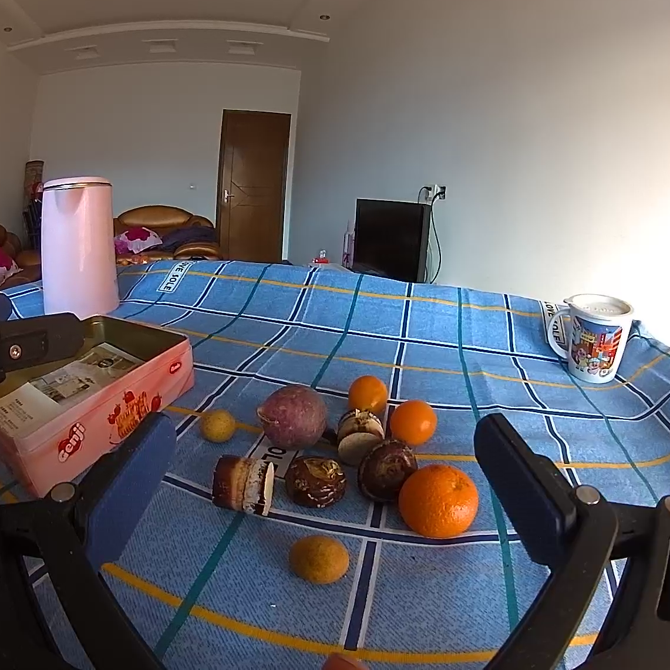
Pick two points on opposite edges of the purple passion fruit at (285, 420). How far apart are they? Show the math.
Actual size ~ 4.7 cm
Edge pixels: (262, 429), (326, 406)
Size in pixels = sqrt((326 - 262)**2 + (429 - 406)**2) = 68 px
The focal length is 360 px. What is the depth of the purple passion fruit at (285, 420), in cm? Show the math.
Depth = focal length * actual size / size in pixels = 360 * 4.7 / 68 = 24.9 cm
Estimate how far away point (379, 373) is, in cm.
38.1
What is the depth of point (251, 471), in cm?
18.5
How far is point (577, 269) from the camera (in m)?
1.049
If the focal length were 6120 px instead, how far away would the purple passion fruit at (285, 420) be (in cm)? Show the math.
Depth = focal length * actual size / size in pixels = 6120 * 4.7 / 68 = 423.0 cm
